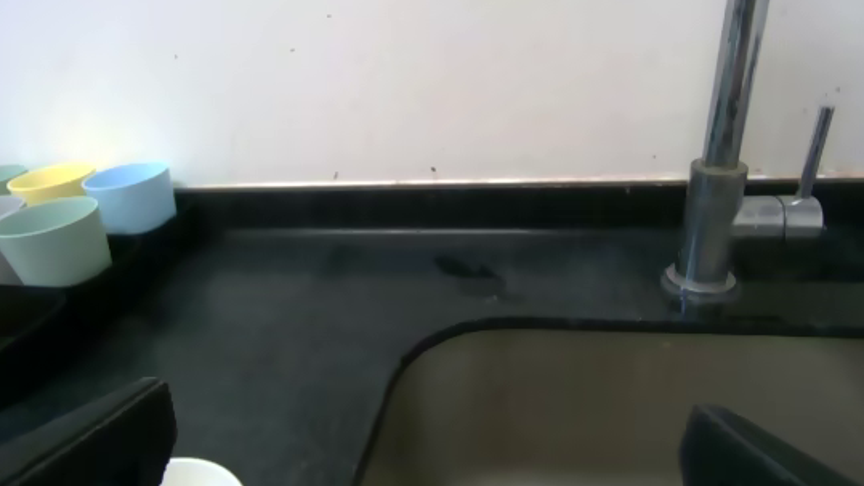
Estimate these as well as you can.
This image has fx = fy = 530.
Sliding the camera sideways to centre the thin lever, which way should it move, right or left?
Right
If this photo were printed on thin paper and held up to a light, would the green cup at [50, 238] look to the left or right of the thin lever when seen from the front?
Left
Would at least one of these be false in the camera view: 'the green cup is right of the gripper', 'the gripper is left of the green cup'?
Yes
